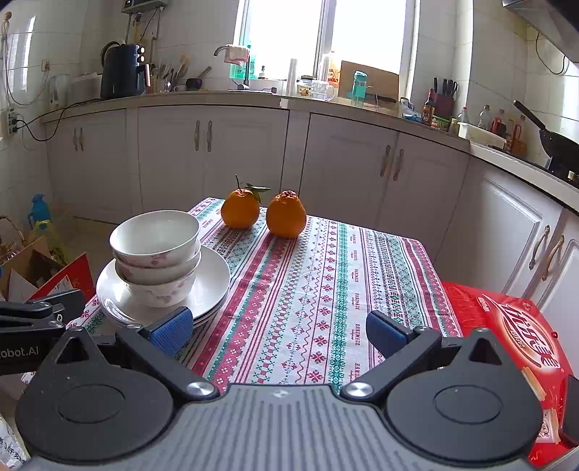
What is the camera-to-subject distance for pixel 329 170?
1.112 meters

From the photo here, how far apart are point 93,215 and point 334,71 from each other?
5.548ft

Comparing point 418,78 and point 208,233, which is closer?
point 208,233

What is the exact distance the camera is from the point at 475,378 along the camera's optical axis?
0.048 metres

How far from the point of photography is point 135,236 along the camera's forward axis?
304 mm

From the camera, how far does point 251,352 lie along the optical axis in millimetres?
297

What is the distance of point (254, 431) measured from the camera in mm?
42

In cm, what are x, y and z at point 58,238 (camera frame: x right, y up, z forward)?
(-106.3, 4.8, 97.0)

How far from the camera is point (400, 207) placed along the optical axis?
113.7 centimetres

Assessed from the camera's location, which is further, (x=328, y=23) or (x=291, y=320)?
(x=328, y=23)

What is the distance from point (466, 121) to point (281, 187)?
3.381 ft

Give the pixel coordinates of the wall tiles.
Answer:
[481,54]

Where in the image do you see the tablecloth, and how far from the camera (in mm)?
(325, 290), 417 mm

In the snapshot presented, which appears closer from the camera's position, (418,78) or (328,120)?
(328,120)

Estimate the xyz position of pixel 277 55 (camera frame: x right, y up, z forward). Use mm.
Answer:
(-14, 1190, 1354)

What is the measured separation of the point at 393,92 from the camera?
1.243 m

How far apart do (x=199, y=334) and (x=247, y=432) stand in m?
0.293

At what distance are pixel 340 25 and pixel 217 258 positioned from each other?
1.671m

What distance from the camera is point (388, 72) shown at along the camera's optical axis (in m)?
1.231
